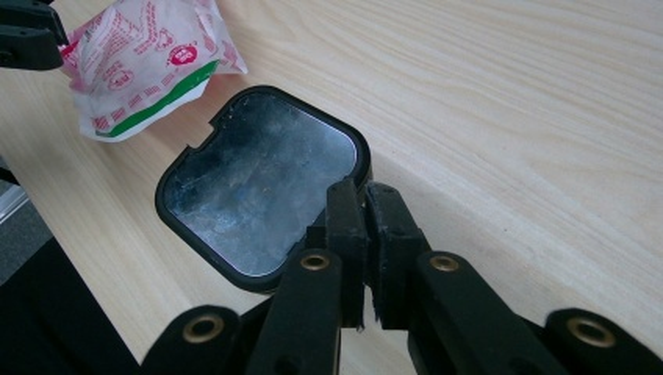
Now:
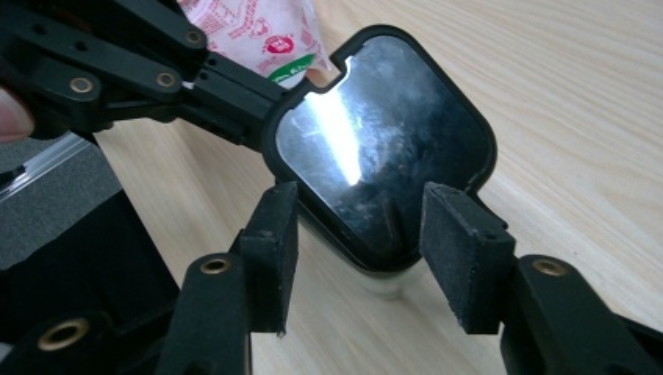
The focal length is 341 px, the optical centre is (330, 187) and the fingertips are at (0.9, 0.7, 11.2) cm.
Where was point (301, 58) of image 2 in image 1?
[205, 66]
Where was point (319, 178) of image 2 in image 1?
[194, 216]
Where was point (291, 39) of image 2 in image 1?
[195, 47]
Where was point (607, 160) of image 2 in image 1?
[531, 127]
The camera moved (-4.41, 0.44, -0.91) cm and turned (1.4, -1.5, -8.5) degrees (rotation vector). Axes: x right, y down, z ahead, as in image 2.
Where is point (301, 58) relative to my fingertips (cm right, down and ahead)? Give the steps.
Same point in image 1: (205, 66)
Lens distortion: small
Corrected for the turn = (205, 66) rotated by (-1.4, 1.5, 8.5) degrees = (234, 60)
Shift in x = 234 − 301 = -67 px
Pixels from centre = 234 − 330 = -96 px
Depth = (focal length × move right − pixels from centre × move ahead) / shift = (341 × (-4.41) − (-96) × (-0.91)) / (-67) = (-1503.81 − 87.36) / (-67) = -1591.17 / (-67) = 23.7 cm
Right of the camera = (x − centre x) × depth / focal length = (301 − 330) × 23.7 / 341 = -2.0 cm
Down from the camera = (y − centre y) × depth / focal length = (58 − 187) × 23.7 / 341 = -9.0 cm
From the fingertips = (right, down, depth) − fingertips = (-2.0, -9.0, 23.7) − (0.9, 0.7, 11.2) = (-2.9, -9.7, 12.5) cm
Would the fingertips close on that exact spot? no
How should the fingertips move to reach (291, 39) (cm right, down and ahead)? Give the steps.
Same point in image 1: (195, 47)
Lens distortion: small
Corrected for the turn = (195, 47) rotated by (-1.4, 1.5, 8.5) degrees = (228, 41)
Shift in x = 228 − 291 = -63 px
Pixels from centre = 228 − 330 = -102 px
Depth = (focal length × move right − pixels from centre × move ahead) / shift = (341 × (-4.41) − (-102) × (-0.91)) / (-63) = (-1503.81 − 92.82) / (-63) = -1596.63 / (-63) = 25.3 cm
Right of the camera = (x − centre x) × depth / focal length = (291 − 330) × 25.3 / 341 = -2.9 cm
Down from the camera = (y − centre y) × depth / focal length = (39 − 187) × 25.3 / 341 = -11.0 cm
From the fingertips = (right, down, depth) − fingertips = (-2.9, -11.0, 25.3) − (0.9, 0.7, 11.2) = (-3.8, -11.7, 14.1) cm
Would the fingertips close on that exact spot? no
